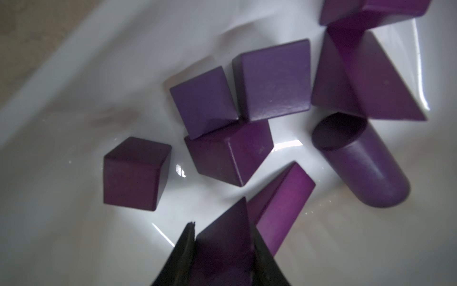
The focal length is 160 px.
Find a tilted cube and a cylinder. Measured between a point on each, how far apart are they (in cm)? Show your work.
Tilted cube: pixel (202, 101), depth: about 8.3 cm
Cylinder: pixel (361, 163), depth: about 9.0 cm
Difference in the image plane: about 9.4 cm
Depth difference = 9.0 - 8.3 = 0.7 cm
Distance = sqrt(difference in the image plane^2 + depth difference^2) = sqrt(9.4^2 + 0.7^2) = 9.4 cm
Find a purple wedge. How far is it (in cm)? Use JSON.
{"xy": [282, 205], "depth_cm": 11.4}
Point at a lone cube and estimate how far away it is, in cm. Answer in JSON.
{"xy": [135, 173], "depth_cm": 8.3}
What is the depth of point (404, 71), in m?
0.102
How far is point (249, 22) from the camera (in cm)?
9.0
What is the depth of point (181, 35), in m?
0.092
